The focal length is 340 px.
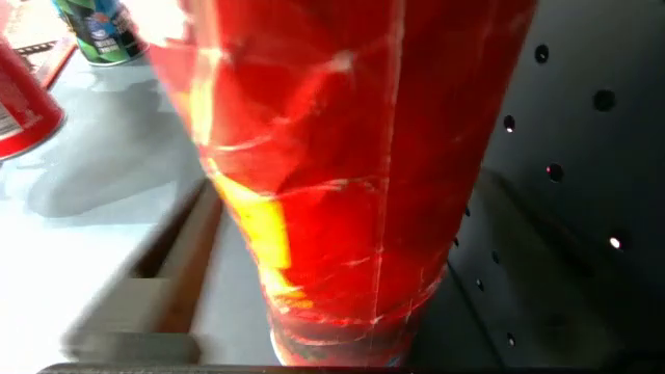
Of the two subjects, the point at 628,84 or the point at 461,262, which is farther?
the point at 461,262

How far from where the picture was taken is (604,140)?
8.2cm

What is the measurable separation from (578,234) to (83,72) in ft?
1.59

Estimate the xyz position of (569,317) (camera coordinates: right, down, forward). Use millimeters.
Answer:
(54, 30, 76)

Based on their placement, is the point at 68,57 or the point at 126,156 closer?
the point at 126,156

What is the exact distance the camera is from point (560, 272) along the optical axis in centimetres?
8.0

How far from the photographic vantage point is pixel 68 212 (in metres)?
0.24

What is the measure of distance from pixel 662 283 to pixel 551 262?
0.02 m

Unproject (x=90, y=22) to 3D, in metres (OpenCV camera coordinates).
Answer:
(-0.227, -0.156, 0.320)

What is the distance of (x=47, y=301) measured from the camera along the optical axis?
197mm

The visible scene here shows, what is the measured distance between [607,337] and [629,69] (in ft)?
0.18

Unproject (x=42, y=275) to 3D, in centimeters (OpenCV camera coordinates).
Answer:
(-17.8, 5.5, 20.9)

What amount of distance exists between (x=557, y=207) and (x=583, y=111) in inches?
1.13

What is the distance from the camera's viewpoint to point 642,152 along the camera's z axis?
7.4 centimetres

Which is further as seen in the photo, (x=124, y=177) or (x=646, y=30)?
(x=124, y=177)

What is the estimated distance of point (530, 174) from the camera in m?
0.11

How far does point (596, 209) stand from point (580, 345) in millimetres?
35

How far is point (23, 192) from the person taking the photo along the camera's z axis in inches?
10.17

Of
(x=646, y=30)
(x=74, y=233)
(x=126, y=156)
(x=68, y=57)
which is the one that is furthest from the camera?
(x=68, y=57)

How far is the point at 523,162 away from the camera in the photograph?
4.40 inches

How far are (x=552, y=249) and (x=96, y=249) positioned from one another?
0.25m

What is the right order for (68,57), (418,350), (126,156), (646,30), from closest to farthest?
(646,30) → (418,350) → (126,156) → (68,57)

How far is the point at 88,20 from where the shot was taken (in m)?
0.32
